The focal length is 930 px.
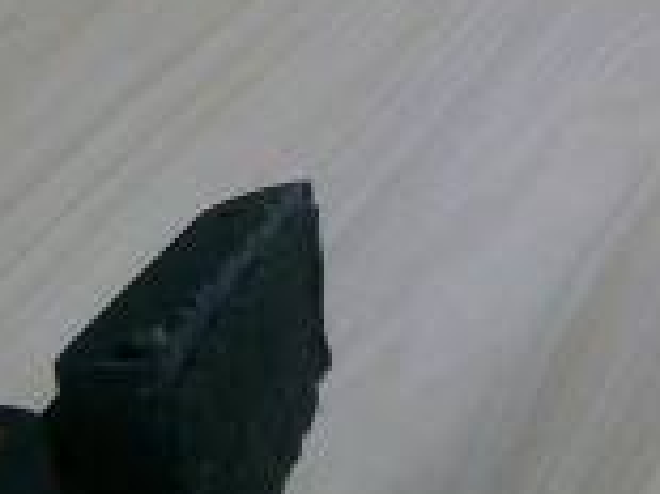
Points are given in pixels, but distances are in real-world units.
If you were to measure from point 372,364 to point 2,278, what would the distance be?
0.10 metres

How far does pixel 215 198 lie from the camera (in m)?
0.27

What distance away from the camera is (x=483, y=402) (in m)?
0.23

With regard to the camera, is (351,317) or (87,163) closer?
(351,317)

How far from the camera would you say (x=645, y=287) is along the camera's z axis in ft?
0.77

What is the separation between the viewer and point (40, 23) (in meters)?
0.31

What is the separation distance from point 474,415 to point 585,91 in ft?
0.34

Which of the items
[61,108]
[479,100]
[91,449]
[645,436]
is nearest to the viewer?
[91,449]

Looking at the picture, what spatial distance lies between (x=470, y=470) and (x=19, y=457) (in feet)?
0.54

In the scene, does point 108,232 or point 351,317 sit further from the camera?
point 108,232

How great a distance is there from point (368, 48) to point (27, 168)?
101 mm

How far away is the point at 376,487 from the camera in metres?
0.23

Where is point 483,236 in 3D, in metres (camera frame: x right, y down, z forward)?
(0.042, -0.003, 0.250)

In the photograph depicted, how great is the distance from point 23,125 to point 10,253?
1.63 inches

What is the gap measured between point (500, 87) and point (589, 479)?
0.12 metres

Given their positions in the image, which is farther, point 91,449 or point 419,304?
point 419,304

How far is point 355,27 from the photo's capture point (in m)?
0.29

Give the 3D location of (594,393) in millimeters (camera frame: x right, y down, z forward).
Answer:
(66, 37, 226)

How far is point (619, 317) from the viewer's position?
0.23m

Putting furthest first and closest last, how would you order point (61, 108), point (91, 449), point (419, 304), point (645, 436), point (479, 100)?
1. point (61, 108)
2. point (479, 100)
3. point (419, 304)
4. point (645, 436)
5. point (91, 449)

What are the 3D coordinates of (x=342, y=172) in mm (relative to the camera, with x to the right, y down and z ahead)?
(5, -21, 267)

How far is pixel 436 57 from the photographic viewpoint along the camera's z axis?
0.917ft

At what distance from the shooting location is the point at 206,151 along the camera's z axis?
27.8 centimetres
